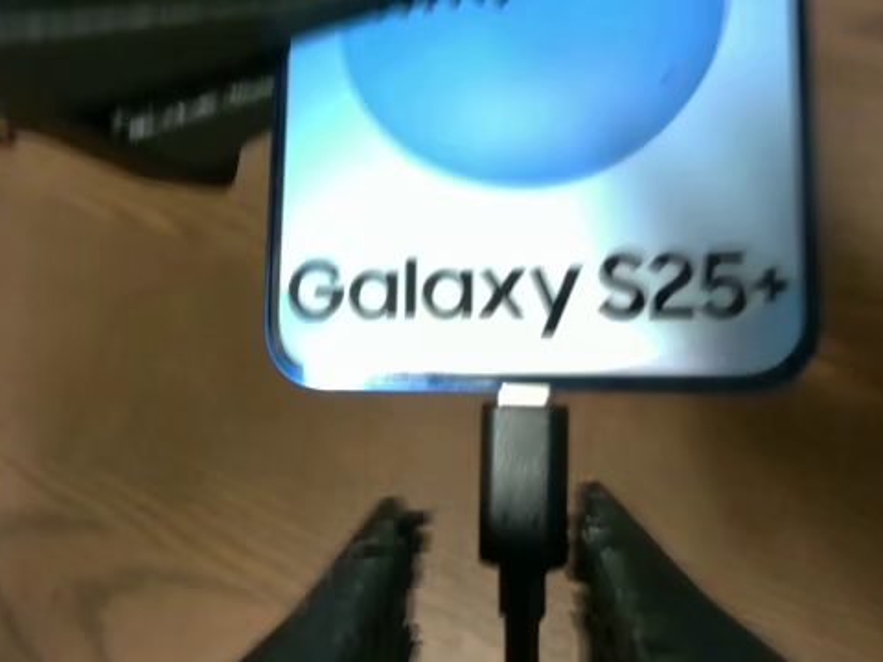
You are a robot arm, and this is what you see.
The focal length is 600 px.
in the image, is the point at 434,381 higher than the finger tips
yes
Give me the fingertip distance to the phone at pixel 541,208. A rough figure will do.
5cm
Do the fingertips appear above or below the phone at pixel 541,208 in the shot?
below
